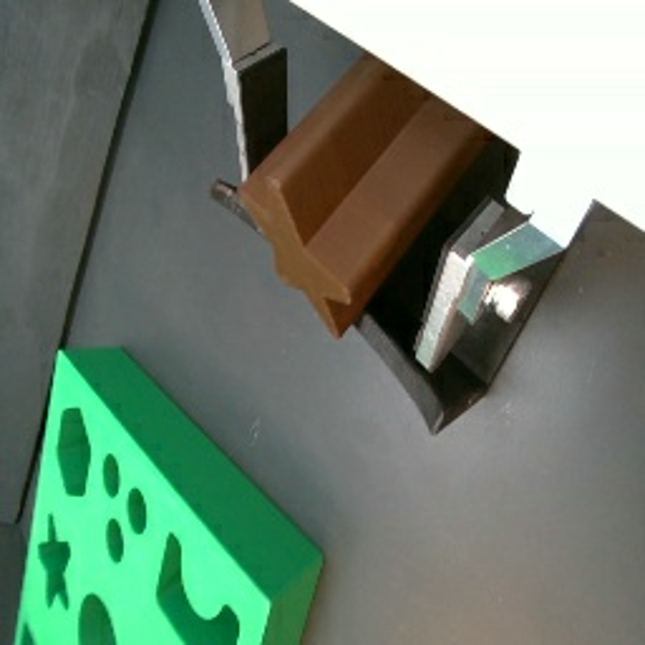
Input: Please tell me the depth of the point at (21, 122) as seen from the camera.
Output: 32.4 cm
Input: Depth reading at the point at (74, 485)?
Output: 30.2 cm
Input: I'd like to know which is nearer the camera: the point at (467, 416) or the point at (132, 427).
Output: the point at (467, 416)
